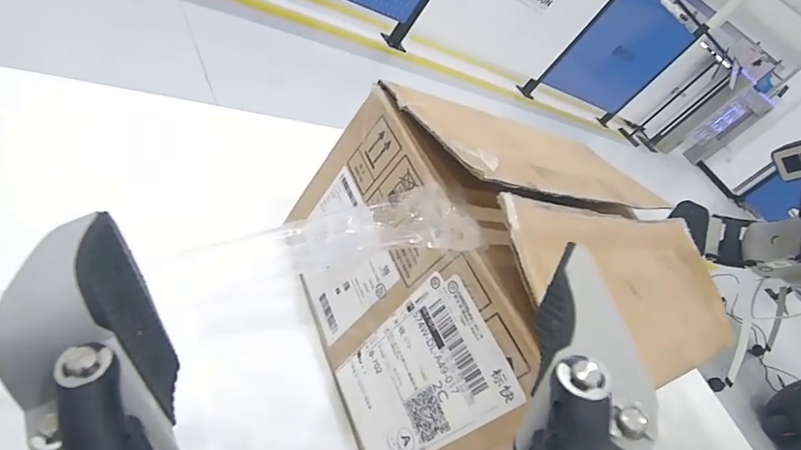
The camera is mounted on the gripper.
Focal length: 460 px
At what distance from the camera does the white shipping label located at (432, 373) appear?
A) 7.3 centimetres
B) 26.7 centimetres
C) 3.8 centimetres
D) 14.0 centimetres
B
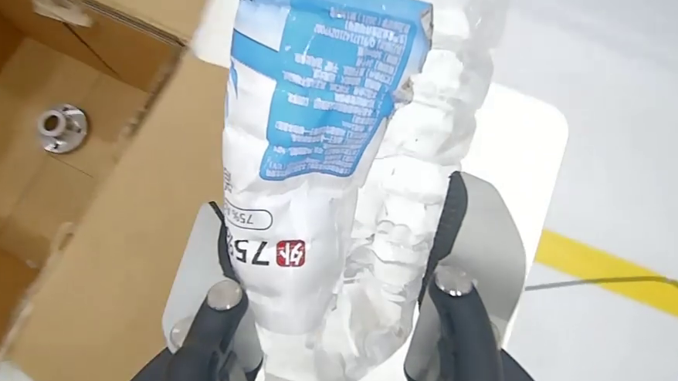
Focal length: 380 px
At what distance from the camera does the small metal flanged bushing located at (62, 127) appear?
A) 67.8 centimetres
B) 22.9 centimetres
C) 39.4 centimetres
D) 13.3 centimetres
C
